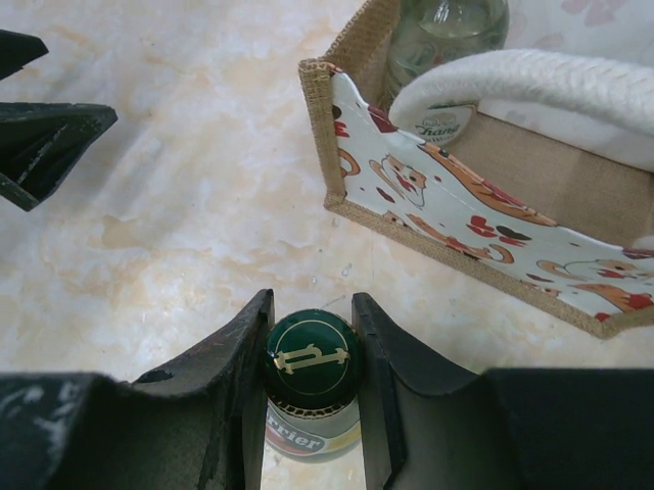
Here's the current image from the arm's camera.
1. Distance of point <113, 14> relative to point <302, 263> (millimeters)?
Approx. 320 millimeters
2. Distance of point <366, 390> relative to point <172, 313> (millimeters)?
Approx. 226 millimeters
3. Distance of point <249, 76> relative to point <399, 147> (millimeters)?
Approx. 234 millimeters
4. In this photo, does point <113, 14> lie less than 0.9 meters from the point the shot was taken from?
Yes
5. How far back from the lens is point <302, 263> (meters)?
Approx. 0.302 meters
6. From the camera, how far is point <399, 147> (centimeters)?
Approx. 17.3 centimeters
